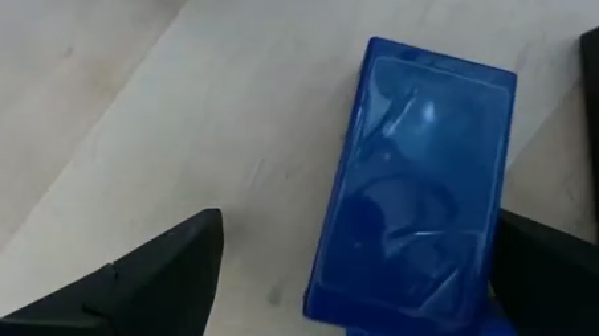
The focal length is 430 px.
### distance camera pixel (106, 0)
~12.0 cm.

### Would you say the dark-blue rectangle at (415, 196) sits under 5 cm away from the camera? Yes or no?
No.

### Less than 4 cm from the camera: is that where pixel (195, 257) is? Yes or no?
No.

